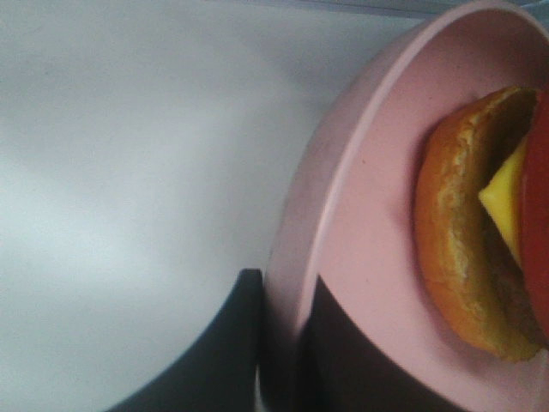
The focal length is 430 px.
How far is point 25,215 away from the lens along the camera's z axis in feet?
0.604

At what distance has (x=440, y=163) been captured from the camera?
151mm

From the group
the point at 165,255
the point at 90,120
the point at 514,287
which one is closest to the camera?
the point at 514,287

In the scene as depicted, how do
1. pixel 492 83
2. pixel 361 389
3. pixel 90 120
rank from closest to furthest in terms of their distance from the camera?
pixel 361 389
pixel 492 83
pixel 90 120

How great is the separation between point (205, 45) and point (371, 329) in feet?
0.510

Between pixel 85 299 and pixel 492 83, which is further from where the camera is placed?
pixel 85 299

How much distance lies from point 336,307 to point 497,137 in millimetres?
96

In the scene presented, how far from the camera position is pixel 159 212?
0.214m

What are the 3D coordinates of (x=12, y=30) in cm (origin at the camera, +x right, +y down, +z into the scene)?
(-10.6, -6.4, 17.5)

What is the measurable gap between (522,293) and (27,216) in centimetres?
19.4

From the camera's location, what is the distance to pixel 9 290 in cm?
18.4

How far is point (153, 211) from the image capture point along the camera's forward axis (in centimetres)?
21.3

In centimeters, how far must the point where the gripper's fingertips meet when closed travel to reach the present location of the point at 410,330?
6.5

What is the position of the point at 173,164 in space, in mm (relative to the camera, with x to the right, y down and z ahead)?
(-51, -12, 215)

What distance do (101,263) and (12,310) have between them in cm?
3.9

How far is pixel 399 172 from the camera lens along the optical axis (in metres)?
0.155

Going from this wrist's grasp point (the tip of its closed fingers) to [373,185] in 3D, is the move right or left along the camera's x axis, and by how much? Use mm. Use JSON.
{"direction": "right", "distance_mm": 34}

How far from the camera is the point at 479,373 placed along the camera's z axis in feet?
0.576

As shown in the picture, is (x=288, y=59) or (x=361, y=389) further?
(x=288, y=59)

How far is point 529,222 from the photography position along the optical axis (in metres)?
0.124

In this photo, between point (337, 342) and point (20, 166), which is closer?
point (337, 342)

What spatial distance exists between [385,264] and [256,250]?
0.108m

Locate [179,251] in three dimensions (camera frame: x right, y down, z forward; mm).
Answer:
(-49, 32, 222)

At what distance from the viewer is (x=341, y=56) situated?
10.34 inches

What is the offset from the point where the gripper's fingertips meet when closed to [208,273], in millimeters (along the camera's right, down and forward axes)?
(-36, 14, 111)

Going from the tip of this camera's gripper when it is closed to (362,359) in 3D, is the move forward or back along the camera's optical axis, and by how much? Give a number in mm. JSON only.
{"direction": "back", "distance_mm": 45}

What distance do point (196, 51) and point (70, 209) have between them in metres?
0.097
